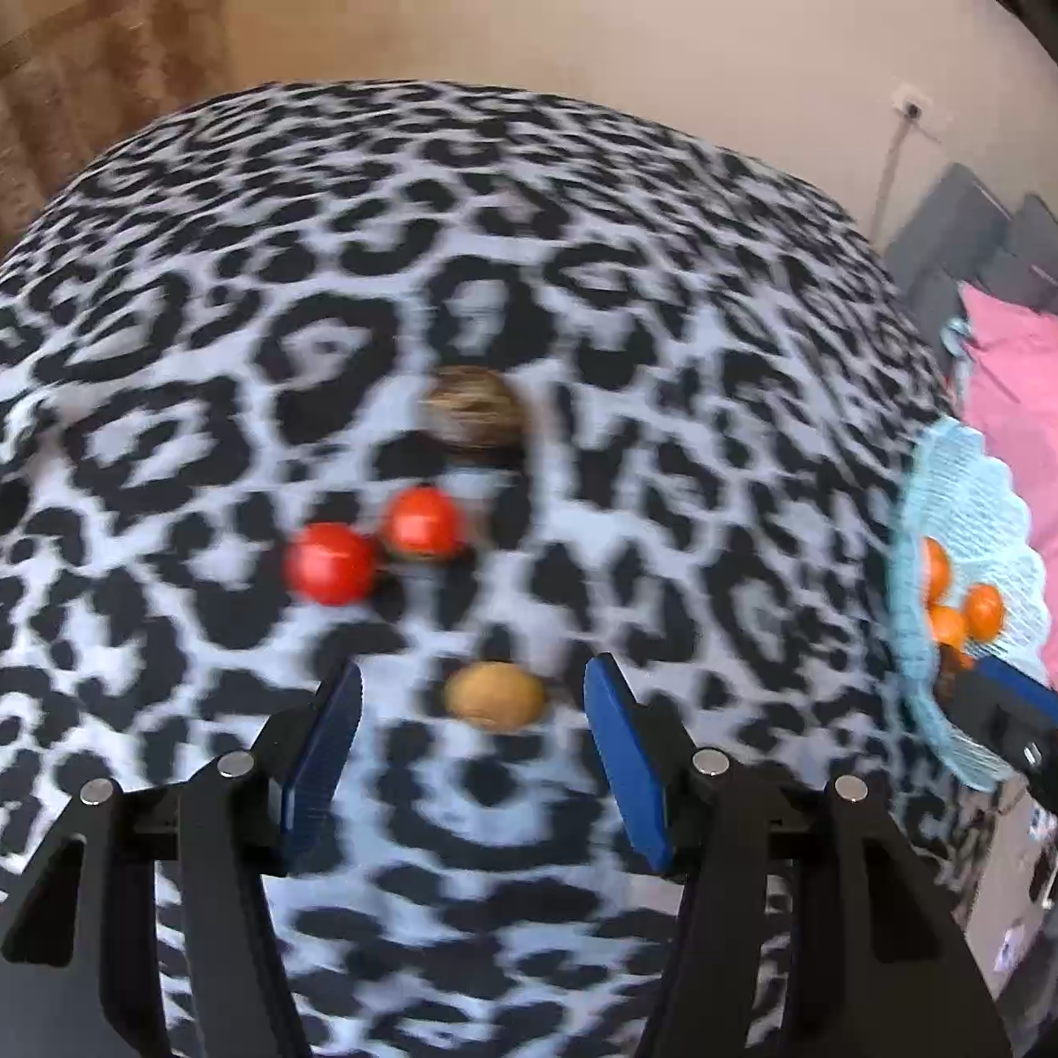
How wide does the small brown fruit measure?
3.3 centimetres
Not the pixel distance, the real one: how far is the small brown fruit @ (495, 694) from the worktop @ (397, 286)?
18.5 centimetres
